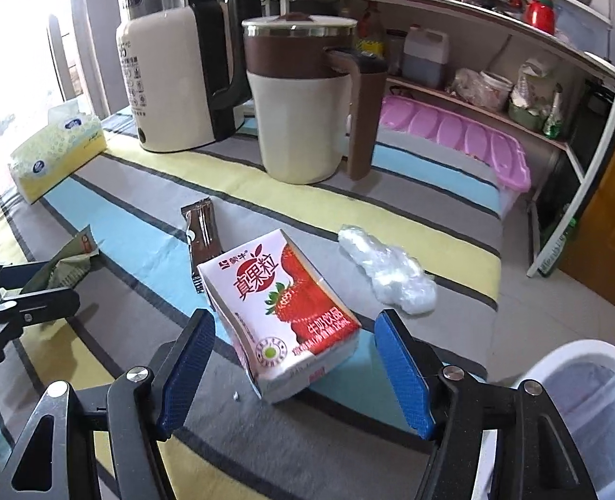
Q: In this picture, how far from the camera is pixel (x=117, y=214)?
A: It's 0.224 meters away.
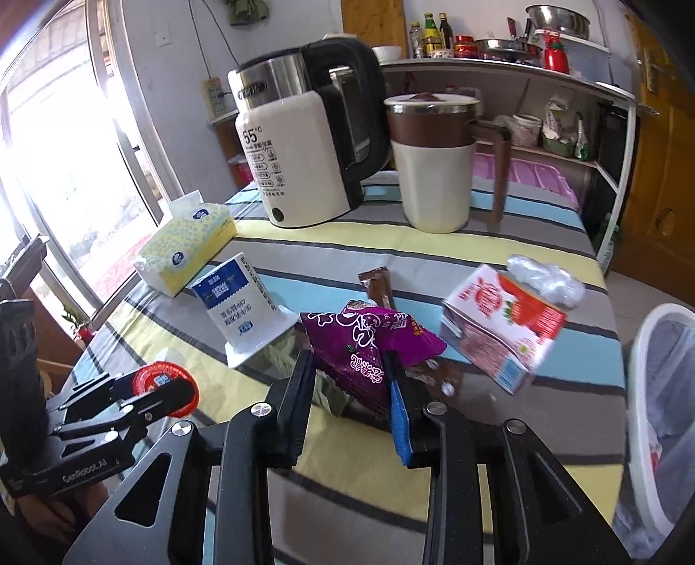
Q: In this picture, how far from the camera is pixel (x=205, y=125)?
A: It's 1.013 meters away.
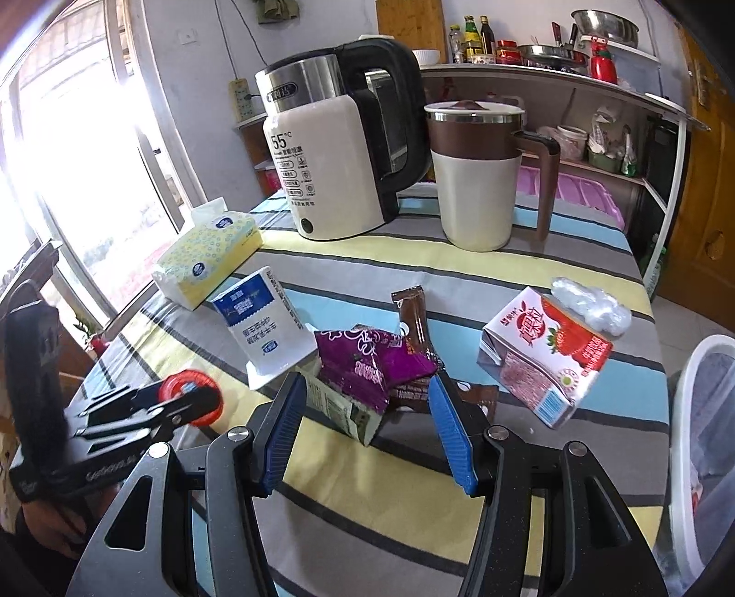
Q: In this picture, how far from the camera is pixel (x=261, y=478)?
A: It's 0.063 meters away.
